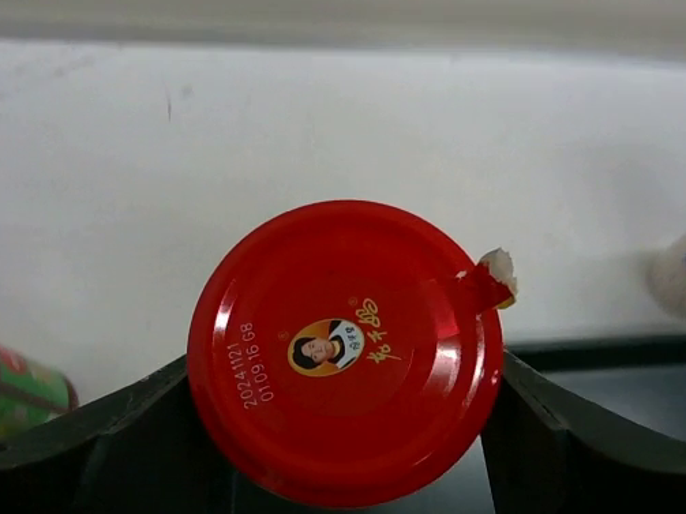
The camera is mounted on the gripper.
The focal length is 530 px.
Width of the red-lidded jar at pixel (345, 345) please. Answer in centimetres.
My estimate is 6.2cm.

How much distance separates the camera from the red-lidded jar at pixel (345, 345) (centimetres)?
Roughly 10.9cm from the viewpoint.

